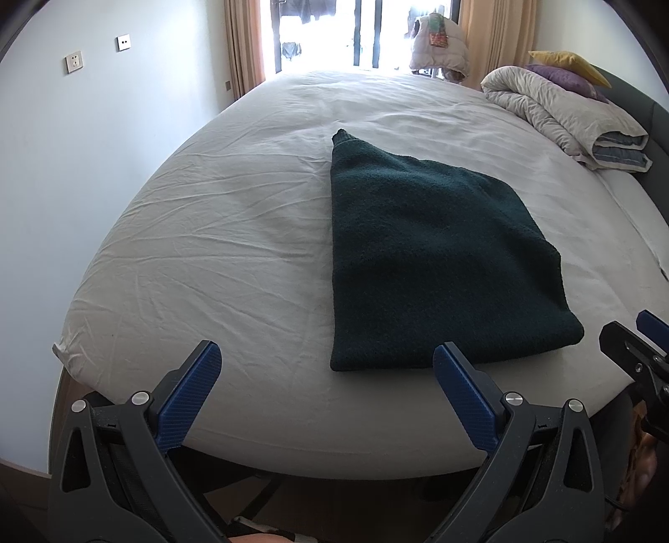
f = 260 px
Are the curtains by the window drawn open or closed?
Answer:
The curtains are drawn open.
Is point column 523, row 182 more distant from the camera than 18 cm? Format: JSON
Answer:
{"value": true}
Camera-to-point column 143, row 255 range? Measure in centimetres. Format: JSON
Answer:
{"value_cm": 22.9}
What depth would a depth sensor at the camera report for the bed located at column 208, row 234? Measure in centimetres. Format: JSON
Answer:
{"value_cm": 24.7}
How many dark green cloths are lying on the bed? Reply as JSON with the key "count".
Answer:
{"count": 1}
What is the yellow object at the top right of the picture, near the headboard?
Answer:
A yellow pillow or cushion.
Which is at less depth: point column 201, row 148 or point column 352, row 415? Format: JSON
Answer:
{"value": "point column 352, row 415"}
